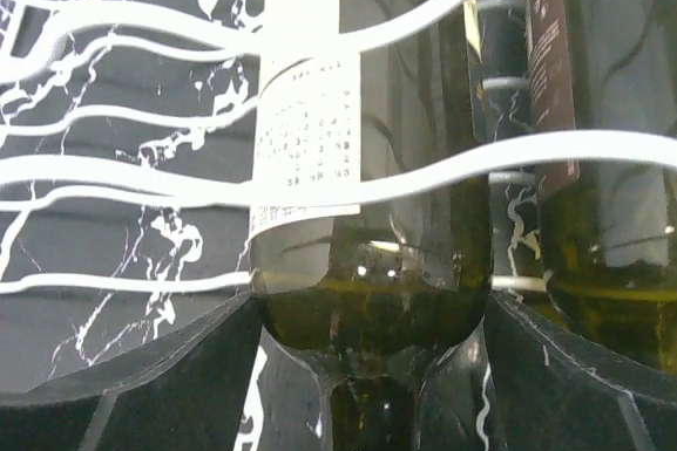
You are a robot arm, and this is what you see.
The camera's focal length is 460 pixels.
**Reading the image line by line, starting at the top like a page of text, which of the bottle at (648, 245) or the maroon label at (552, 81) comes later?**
The bottle

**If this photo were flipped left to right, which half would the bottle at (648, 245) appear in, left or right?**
Left

